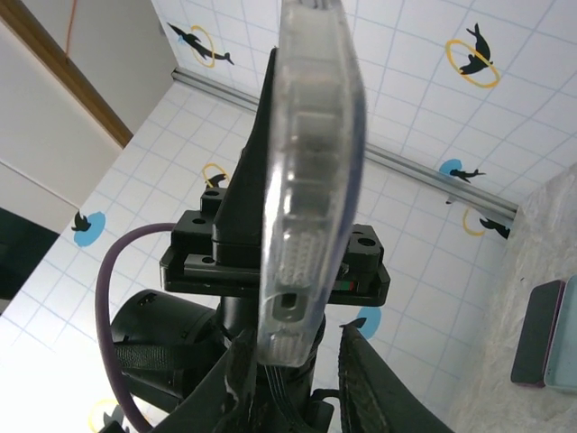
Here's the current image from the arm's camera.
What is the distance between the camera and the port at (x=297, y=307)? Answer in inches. about 2.9 in
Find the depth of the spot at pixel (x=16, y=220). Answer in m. about 2.087 m
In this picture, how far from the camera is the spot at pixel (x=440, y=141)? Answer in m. about 0.750 m
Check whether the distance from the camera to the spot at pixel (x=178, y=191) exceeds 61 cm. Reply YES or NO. YES
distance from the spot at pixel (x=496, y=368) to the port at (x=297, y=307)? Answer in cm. about 61.3 cm
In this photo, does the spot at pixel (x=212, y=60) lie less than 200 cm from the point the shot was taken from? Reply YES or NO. YES
